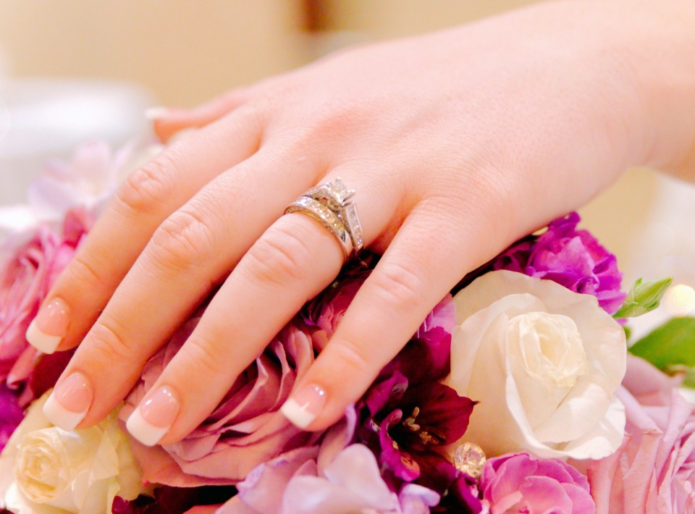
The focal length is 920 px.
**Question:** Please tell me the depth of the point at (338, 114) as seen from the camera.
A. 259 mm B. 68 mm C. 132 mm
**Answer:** A.

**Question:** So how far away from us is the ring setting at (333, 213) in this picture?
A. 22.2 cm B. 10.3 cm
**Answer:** A.

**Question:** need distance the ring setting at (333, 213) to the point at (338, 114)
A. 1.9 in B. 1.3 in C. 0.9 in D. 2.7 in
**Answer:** A.

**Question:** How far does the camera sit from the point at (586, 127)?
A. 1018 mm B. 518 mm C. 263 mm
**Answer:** C.

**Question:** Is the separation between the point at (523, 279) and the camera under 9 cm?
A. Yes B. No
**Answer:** B.

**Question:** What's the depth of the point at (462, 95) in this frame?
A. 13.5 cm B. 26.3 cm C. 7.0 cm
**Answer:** B.

